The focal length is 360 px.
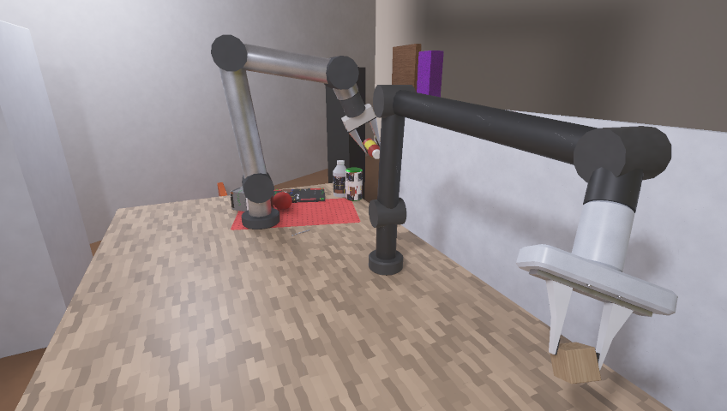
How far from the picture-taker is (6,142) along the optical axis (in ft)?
4.861

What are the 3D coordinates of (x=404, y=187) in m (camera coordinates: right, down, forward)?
(0.186, -0.084, 1.627)

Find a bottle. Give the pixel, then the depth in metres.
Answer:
[372, 148], 1.216 metres

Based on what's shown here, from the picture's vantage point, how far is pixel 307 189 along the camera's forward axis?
1.515 metres

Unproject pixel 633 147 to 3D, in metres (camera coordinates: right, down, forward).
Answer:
(0.297, -0.064, 0.393)

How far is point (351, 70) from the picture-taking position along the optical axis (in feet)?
3.377

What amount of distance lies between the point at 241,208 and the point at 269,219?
209 mm

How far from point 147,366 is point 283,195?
75.0 cm

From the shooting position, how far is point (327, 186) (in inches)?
62.98

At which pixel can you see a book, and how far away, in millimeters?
(304, 194), 1448 millimeters

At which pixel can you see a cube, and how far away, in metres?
[575, 363], 0.366 metres

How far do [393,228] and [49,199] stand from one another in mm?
1858

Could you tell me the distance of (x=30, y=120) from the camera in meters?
1.688

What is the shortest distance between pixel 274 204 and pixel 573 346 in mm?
1065

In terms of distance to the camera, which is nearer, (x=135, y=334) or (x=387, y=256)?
(x=135, y=334)

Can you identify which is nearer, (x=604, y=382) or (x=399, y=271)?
(x=604, y=382)

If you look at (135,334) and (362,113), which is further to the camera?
(362,113)

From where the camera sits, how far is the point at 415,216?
62.02 inches

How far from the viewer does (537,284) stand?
1025mm

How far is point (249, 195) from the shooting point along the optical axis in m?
1.099
